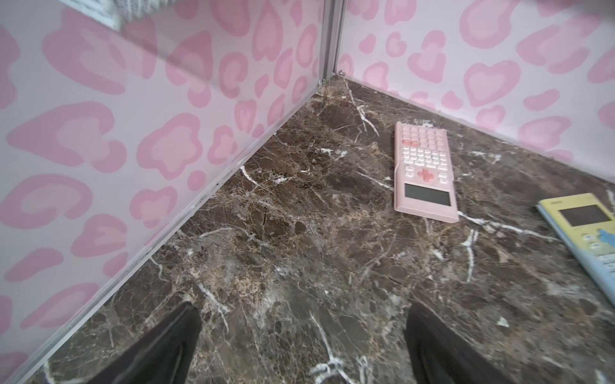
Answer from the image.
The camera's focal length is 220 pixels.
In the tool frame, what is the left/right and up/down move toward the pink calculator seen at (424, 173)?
0.178 metres right and 0.032 metres down

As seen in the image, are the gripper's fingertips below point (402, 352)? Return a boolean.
False

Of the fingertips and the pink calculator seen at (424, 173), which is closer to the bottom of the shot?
The fingertips

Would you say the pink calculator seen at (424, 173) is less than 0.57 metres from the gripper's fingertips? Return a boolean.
True

